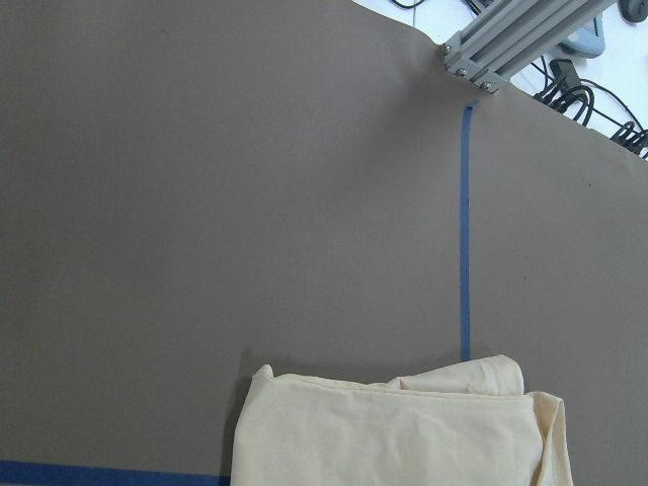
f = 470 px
### How far into the scene is point (548, 16), counting from the camera? Reply in plain English.
Point (548, 16) appears at a camera distance of 38.4 cm.

### Distance of point (400, 349) from the lens? Reply in plain English.
The depth at point (400, 349) is 34.8 cm.

### How far from point (165, 232) is point (286, 243)? Reply in plain English.
The direct distance between point (286, 243) and point (165, 232) works out to 8.1 cm.

### What's the camera depth reading for point (273, 333)? Reply in plain English.
Measured from the camera, point (273, 333) is 30.6 cm away.

### Of the two, point (165, 232) and point (306, 61), which one is farther back? Reply in plain English.
Seen from the camera, of point (165, 232) and point (306, 61) the further one is point (306, 61).

### Distance between point (306, 61) and point (400, 349) please
Reply in plain English.
Measured in 3D, the distance from point (306, 61) to point (400, 349) is 24.1 cm.

